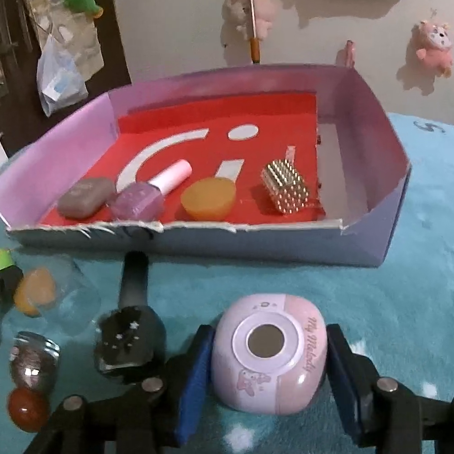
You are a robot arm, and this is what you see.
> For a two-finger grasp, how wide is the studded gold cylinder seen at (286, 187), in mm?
24 millimeters.
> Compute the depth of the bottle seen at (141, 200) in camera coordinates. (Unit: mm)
178 millimeters.
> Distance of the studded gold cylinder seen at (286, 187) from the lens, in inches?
6.6 inches.
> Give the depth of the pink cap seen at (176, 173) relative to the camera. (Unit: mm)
211 millimeters.
